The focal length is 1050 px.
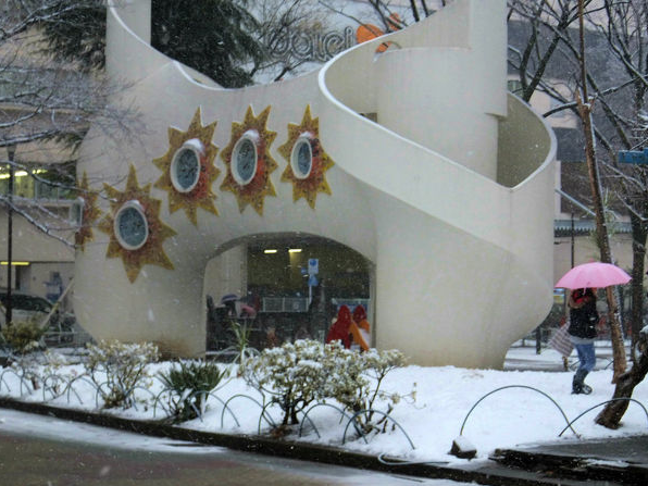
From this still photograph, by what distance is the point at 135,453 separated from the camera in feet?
43.8

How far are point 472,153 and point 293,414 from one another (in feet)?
28.9

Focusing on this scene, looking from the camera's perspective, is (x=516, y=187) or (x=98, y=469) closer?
(x=98, y=469)

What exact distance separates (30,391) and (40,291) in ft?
116

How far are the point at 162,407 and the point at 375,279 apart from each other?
828cm

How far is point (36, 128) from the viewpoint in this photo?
89.0 ft

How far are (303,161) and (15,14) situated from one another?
774 centimetres

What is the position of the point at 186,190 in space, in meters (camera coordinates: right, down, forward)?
(-3.37, -1.28, 25.81)

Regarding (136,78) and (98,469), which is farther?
(136,78)

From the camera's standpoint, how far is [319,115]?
2184cm

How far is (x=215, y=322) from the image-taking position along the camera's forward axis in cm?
3170

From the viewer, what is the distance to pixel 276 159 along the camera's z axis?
914 inches

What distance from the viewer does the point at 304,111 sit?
73.5ft

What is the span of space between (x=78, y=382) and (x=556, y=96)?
51.2 feet

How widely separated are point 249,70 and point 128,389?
1177 inches

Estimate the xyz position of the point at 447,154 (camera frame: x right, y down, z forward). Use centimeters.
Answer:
(246, -176, 2106)

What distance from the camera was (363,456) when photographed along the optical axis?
12.3 meters

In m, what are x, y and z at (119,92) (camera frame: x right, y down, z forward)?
(-5.14, -3.76, 26.43)

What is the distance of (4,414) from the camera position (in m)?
18.5

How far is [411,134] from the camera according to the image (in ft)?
69.2

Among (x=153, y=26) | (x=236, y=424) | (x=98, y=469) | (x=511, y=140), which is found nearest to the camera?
(x=98, y=469)

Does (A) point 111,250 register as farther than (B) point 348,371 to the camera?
Yes

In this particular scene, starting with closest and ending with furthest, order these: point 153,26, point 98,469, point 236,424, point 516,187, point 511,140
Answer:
point 98,469 < point 236,424 < point 516,187 < point 511,140 < point 153,26
